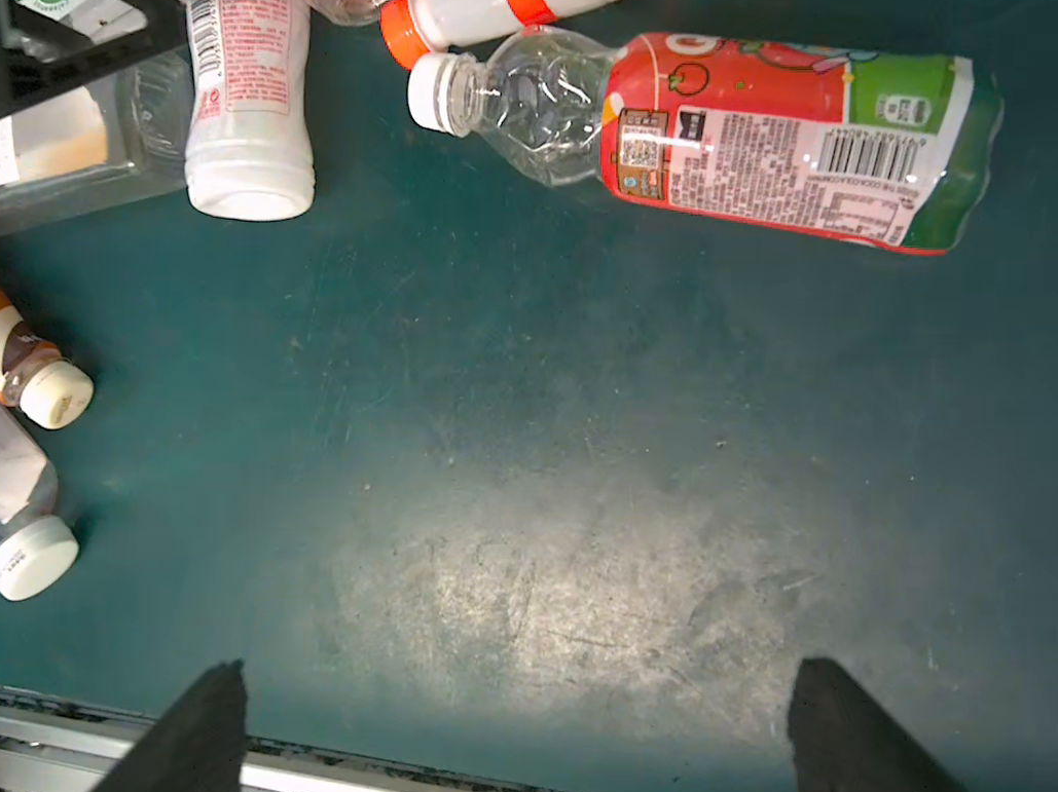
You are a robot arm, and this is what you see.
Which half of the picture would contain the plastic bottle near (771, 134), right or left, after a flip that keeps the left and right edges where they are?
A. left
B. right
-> B
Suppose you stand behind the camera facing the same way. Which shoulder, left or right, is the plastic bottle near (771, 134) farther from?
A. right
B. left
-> B
